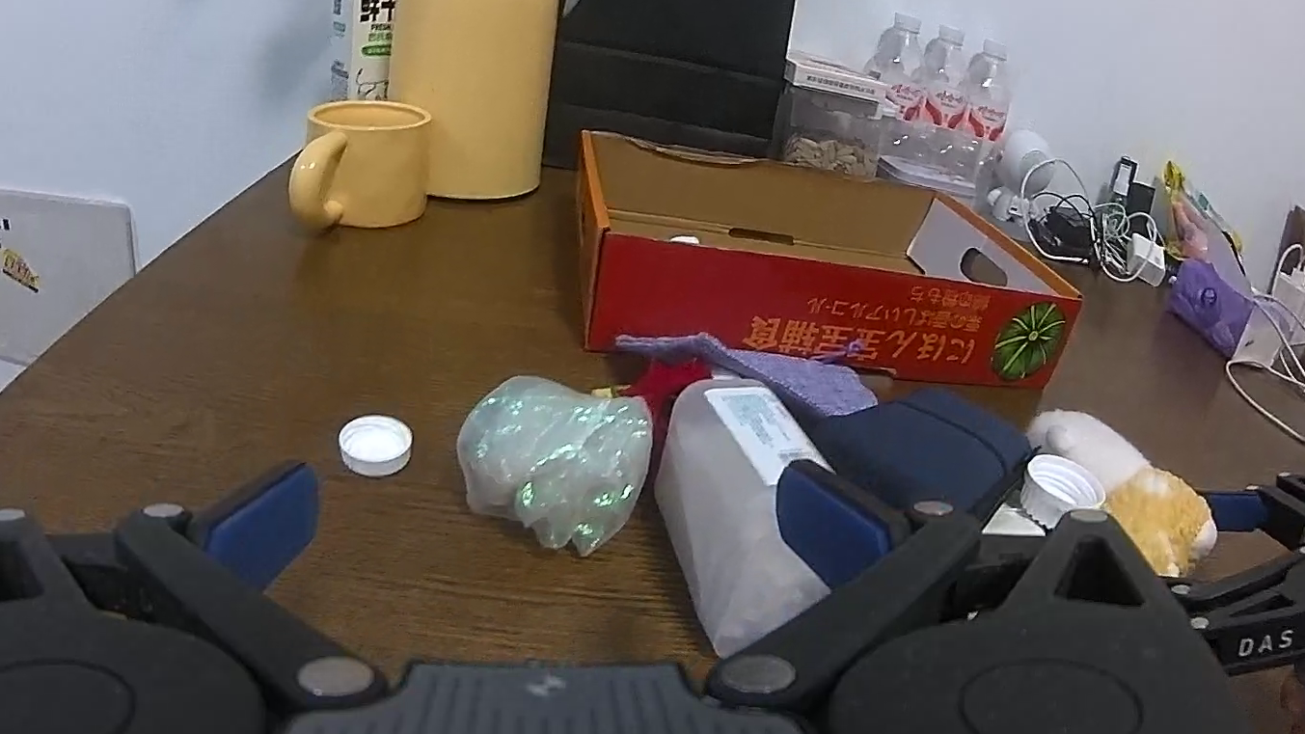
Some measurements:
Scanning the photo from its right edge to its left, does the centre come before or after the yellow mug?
before
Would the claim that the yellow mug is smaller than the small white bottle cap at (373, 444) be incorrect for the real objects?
yes
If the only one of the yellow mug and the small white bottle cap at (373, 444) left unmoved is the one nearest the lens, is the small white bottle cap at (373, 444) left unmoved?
yes
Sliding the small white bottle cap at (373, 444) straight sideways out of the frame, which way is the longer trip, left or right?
right
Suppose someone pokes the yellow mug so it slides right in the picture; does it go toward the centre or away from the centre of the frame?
toward the centre
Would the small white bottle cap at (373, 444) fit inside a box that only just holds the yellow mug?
yes
